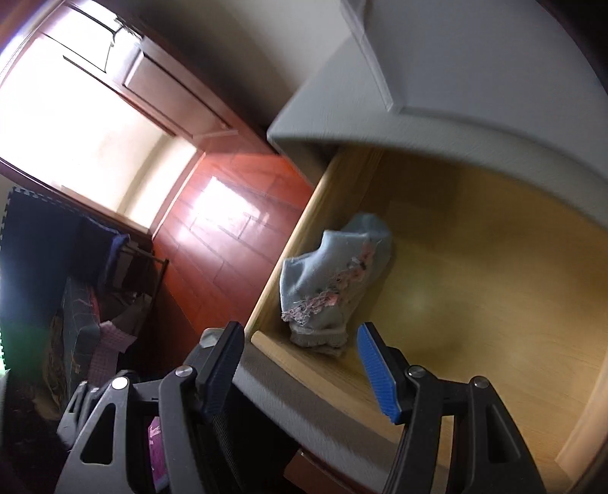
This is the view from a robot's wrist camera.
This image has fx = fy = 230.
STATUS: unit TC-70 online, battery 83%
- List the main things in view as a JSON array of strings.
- ["open drawer", "folded cloth item", "gripper fingers", "tiled floor", "wooden door"]
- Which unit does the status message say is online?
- TC-70
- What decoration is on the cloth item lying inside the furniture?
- Pink floral pattern
- Distance between the spot at <162, 256> and the open light-wood drawer at pixel <475, 266> please
Reply in plain English.
- Taking depth into account, the spot at <162, 256> and the open light-wood drawer at pixel <475, 266> are 61 in apart.
- Is the gap between the camera and the open light-wood drawer at pixel <475, 266> smaller than 14 in? Return a boolean.
- true
- Report the depth value at the spot at <162, 256>. Reply in plain English.
- In this image, the depth of the spot at <162, 256> is roughly 52 in.
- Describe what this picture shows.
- A gripper is held over an open wooden drawer with a pale blue-grey cloth item in it, in a room with a shiny reddish floor and a brown door.
